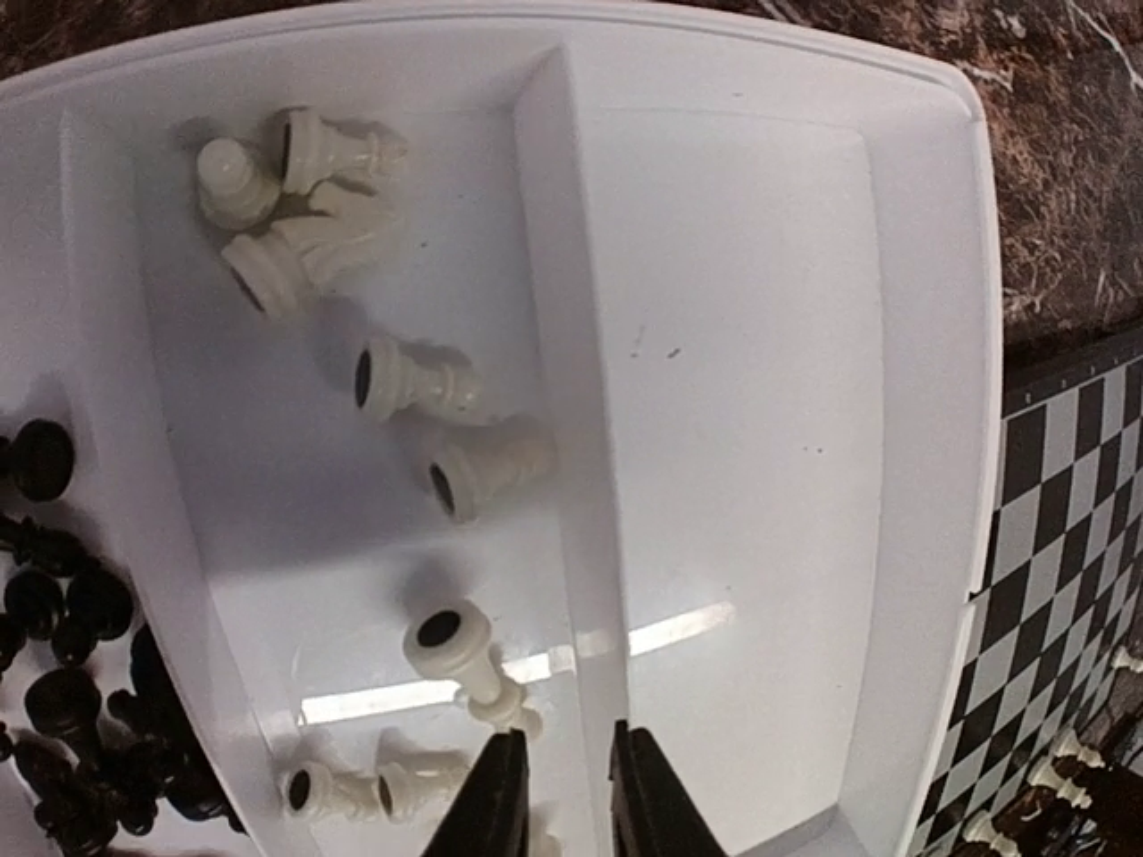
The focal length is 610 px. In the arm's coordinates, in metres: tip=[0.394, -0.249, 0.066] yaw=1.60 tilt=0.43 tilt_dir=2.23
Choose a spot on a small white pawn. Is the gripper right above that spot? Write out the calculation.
Small white pawn: at (390, 382)
Going straight down, the gripper lands at: (501, 638)
Offset right in the picture ≈ -0.020 m
Offset up in the picture ≈ 0.061 m
Picture right, in the arm's axes = (cos(yaw), sin(yaw)) = (cos(1.60), sin(1.60)) = (-0.029, 1.000)
Picture up, in the arm's axes = (-sin(yaw), cos(yaw)) = (-1.000, -0.029)
Move = offset right · picture right + offset up · picture up = -0.020 · (-0.029, 1.000) + 0.061 · (-1.000, -0.029) = (-0.060, -0.022) m
New position = tip + move = (0.394, -0.249) + (-0.060, -0.022) = (0.334, -0.271) m
Length of the move = √((-0.060)² + (-0.022)²) = 0.064 m
Lined up (within 0.02 m)? 0.064 ≥ 0.02, so no
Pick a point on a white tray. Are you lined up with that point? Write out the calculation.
White tray: at (704, 241)
Going straight down, the gripper lands at: (501, 638)
Offset right in the picture ≈ 0.051 m
Offset up in the picture ≈ 0.089 m
Picture right, in the arm's axes = (cos(yaw), sin(yaw)) = (cos(1.60), sin(1.60)) = (-0.029, 1.000)
Picture up, in the arm's axes = (-sin(yaw), cos(yaw)) = (-1.000, -0.029)
Move = offset right · picture right + offset up · picture up = 0.051 · (-0.029, 1.000) + 0.089 · (-1.000, -0.029) = (-0.090, 0.048) m
New position = tip + move = (0.394, -0.249) + (-0.090, 0.048) = (0.304, -0.201) m
Length of the move = √((-0.090)² + 0.048²) = 0.102 m
Lined up (within 0.02 m)? 0.102 ≥ 0.02, so no
